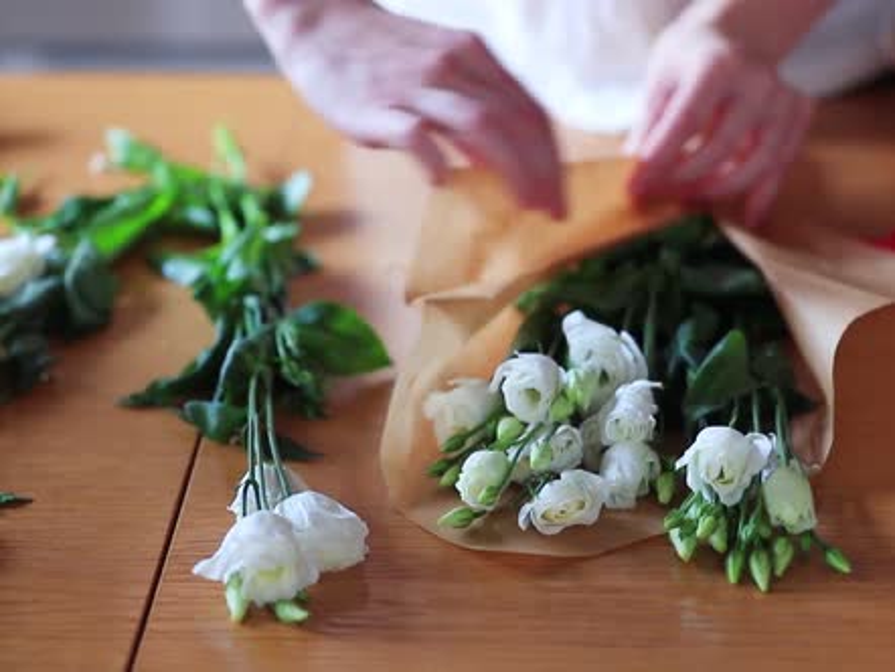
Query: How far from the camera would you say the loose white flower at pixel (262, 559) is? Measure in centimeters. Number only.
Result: 107.8
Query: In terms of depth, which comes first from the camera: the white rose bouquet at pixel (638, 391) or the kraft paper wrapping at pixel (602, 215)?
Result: white rose bouquet
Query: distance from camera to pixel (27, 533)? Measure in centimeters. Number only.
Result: 115.4
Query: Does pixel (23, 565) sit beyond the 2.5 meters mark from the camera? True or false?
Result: False.
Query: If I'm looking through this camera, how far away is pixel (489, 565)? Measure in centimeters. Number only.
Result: 113.4
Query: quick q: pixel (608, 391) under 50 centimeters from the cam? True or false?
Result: False.
